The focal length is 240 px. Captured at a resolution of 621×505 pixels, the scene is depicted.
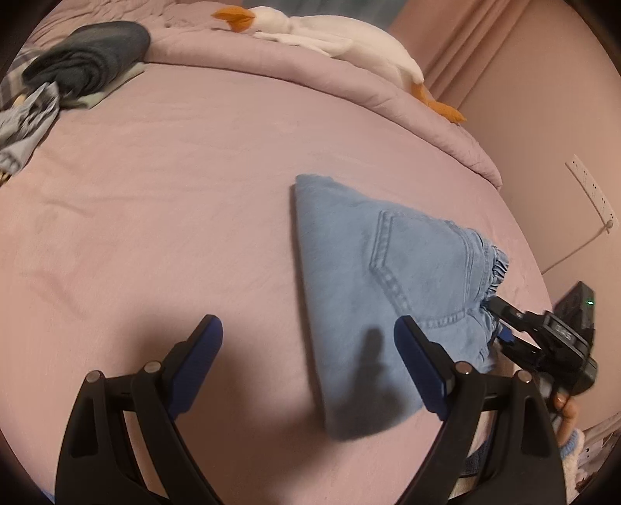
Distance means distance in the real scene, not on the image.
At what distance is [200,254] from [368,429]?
154 millimetres

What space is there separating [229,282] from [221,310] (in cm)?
2.0

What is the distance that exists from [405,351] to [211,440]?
0.368 feet

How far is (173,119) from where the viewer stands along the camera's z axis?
8.11 inches

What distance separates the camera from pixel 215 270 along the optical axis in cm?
14.7

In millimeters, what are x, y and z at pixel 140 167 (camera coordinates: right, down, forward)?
(-148, -76, 158)

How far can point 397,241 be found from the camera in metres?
0.163

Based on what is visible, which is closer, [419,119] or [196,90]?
[196,90]

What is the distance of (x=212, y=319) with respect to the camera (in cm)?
10.0

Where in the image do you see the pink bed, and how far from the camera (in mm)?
(174, 194), 162 mm

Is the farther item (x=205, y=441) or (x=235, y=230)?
(x=235, y=230)

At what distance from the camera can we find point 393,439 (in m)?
0.127

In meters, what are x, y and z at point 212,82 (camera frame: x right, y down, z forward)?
(-0.157, -0.271, 0.281)

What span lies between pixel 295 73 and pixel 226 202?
360 millimetres

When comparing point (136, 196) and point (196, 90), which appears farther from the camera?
point (196, 90)

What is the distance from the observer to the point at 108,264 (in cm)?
11.3

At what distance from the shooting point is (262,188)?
0.201 m

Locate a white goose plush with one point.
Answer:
(330, 30)

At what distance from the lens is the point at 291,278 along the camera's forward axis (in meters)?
0.167

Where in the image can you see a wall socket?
(590, 194)
